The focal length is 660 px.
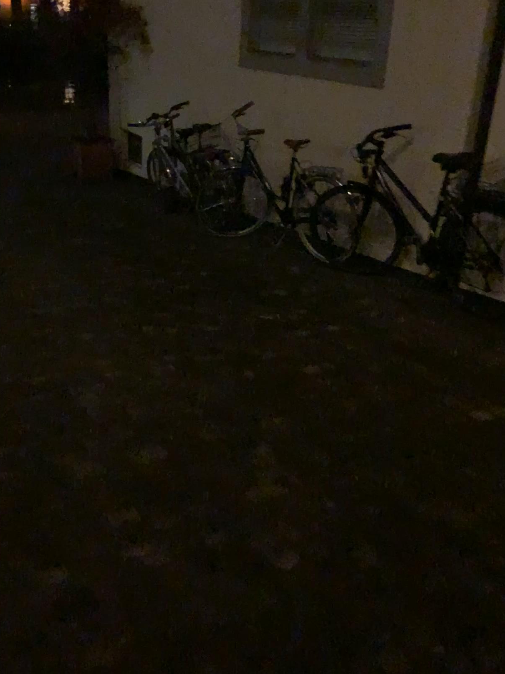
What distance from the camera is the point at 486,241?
412 cm

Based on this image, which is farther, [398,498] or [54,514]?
[398,498]

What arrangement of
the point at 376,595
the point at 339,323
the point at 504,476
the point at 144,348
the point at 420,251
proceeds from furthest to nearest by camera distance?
the point at 420,251
the point at 339,323
the point at 144,348
the point at 504,476
the point at 376,595

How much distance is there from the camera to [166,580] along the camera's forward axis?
1840 millimetres

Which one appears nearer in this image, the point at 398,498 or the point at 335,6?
the point at 398,498

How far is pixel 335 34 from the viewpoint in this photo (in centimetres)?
467

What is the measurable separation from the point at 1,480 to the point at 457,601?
1478 millimetres

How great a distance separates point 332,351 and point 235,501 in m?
1.42

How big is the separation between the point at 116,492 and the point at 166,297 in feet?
6.91

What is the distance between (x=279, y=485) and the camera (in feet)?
7.51

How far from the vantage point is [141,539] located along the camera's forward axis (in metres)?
2.00

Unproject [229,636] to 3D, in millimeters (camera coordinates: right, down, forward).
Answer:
(-57, 737, 1670)

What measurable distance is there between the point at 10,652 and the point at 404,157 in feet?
12.5

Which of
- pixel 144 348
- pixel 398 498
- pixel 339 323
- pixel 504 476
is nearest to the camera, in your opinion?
pixel 398 498

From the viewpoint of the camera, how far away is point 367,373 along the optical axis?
3212 mm

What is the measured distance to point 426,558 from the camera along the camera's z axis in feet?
6.42

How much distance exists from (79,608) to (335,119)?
13.4 feet

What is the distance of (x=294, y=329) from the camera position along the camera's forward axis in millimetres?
3725

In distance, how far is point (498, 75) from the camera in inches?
145

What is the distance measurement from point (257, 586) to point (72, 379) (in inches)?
59.3

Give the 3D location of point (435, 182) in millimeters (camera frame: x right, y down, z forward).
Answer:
(1206, -1017, 4318)

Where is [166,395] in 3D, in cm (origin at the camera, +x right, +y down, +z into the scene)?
(-37, 25, 290)

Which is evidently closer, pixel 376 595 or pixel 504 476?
pixel 376 595
